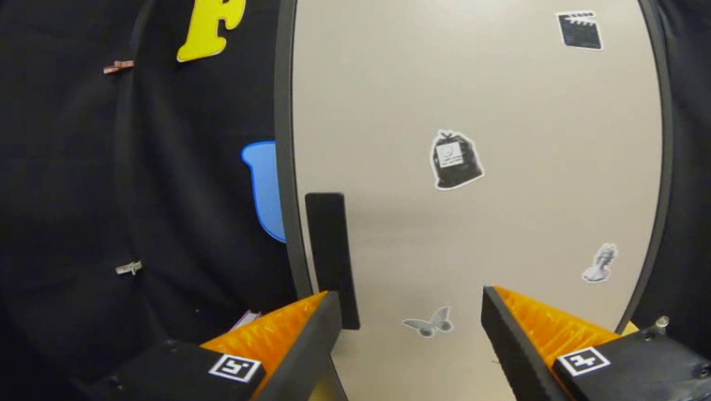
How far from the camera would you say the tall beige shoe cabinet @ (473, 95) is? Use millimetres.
203 millimetres.

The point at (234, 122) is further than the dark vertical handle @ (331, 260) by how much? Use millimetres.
176 millimetres.

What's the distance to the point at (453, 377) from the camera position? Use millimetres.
270 millimetres.

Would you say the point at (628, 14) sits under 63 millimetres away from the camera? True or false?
False.

